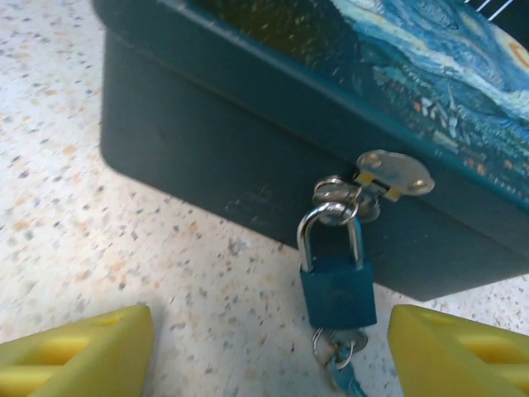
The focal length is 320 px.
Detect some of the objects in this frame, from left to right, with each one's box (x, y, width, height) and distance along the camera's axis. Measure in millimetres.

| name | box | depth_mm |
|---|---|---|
| dark green metal box | [93, 0, 436, 299] | 84 |
| blue padlock | [298, 203, 79, 127] | 110 |
| small key | [327, 342, 40, 55] | 120 |

